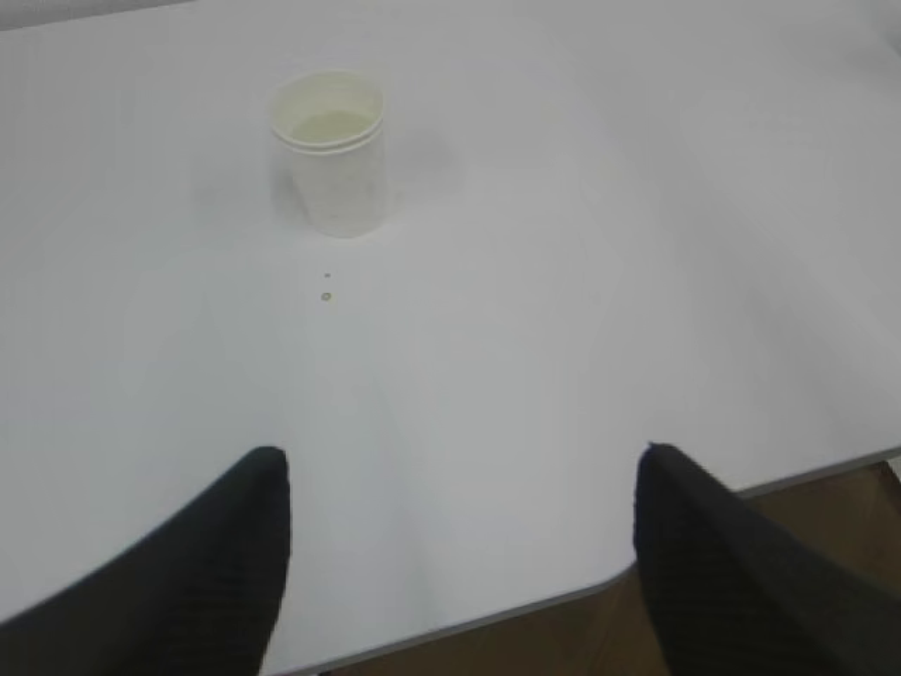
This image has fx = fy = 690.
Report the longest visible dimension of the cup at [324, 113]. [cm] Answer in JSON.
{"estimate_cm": 10.5}

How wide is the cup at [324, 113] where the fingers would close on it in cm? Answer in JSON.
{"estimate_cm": 5.7}

